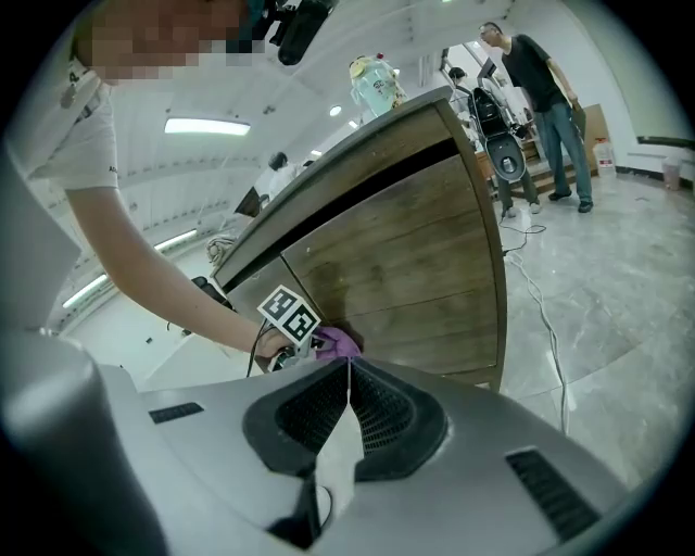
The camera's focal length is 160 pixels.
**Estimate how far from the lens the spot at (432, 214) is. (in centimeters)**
21.1

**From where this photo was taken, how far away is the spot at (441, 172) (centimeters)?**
18.0

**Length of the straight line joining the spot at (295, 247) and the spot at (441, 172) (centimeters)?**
28.2

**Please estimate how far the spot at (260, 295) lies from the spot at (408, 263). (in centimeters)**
41.3

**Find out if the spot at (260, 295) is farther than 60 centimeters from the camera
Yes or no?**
No.

